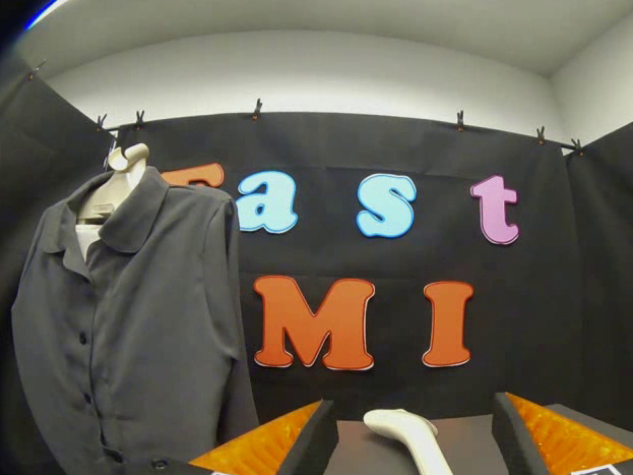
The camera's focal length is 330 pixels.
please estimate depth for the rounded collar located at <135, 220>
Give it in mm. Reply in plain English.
About 425 millimeters from the camera.
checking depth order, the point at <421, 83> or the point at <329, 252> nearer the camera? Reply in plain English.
It's the point at <329, 252>.
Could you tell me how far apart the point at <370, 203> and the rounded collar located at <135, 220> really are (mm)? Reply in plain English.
Around 873 millimeters, point to point.
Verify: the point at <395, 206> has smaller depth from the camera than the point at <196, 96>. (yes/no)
yes
